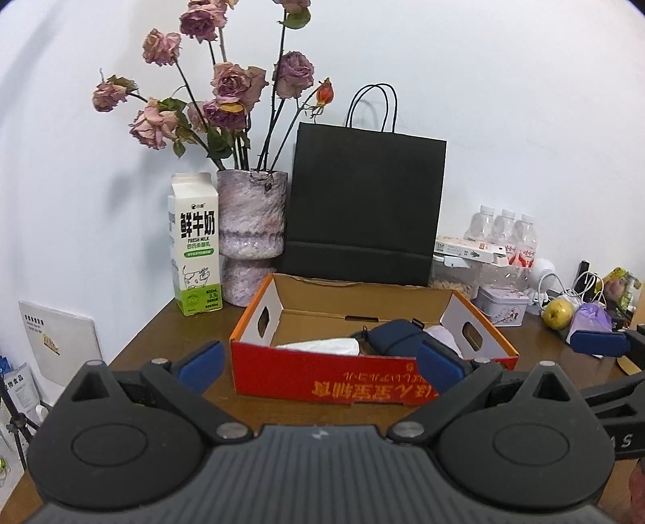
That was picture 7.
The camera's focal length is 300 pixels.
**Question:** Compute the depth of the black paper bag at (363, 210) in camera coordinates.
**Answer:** ~48.4 centimetres

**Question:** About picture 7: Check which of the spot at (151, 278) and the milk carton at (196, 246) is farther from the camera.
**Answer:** the spot at (151, 278)

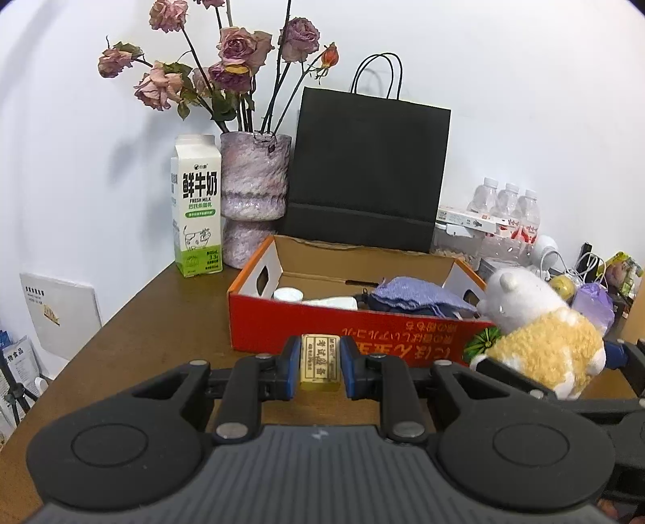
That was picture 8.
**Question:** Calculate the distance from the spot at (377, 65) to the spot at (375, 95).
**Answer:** ~6.7 centimetres

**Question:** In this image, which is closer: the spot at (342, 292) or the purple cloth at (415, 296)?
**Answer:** the purple cloth at (415, 296)

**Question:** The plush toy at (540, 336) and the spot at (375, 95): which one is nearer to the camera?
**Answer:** the plush toy at (540, 336)

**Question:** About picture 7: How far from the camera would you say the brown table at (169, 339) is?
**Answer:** ~39.6 centimetres

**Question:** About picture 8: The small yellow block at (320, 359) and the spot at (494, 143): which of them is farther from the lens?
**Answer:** the spot at (494, 143)

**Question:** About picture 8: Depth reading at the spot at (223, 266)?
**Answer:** ~53.4 centimetres

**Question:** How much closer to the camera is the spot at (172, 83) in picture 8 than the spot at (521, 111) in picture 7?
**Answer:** 19.8 centimetres

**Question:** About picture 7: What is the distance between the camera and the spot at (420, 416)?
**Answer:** ~6.5 centimetres

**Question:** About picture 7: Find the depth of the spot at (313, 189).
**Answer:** ~47.7 centimetres

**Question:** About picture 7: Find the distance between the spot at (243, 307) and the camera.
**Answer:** ~52.5 centimetres

